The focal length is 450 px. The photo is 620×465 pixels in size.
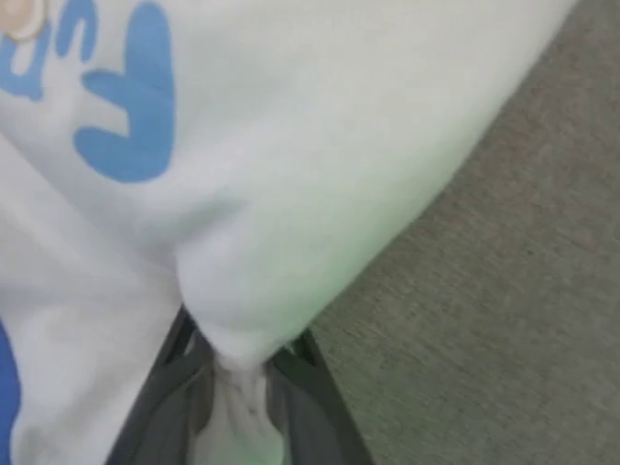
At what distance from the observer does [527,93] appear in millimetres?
139

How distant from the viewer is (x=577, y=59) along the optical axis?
144 millimetres

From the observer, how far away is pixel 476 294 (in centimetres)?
13.0

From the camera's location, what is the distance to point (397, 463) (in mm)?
123

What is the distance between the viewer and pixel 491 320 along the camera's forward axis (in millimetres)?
130

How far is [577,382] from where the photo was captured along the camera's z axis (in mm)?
135

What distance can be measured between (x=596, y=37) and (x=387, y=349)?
0.113m

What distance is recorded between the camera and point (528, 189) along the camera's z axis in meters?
0.136

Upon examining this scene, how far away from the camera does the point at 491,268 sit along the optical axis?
0.131 meters

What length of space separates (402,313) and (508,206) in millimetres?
42

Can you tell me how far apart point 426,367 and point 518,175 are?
5.9cm

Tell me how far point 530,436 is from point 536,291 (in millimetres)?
39

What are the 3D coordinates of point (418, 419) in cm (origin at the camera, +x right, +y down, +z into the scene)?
(2.9, 5.0, 12.5)

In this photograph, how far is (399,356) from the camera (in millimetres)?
125

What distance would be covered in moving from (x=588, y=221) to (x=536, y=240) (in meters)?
0.017

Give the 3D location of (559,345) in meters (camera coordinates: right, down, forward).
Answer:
(0.068, 0.031, 0.134)

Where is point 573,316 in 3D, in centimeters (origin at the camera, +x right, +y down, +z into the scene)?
(7.2, 2.3, 13.6)

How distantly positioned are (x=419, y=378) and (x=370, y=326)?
0.019m
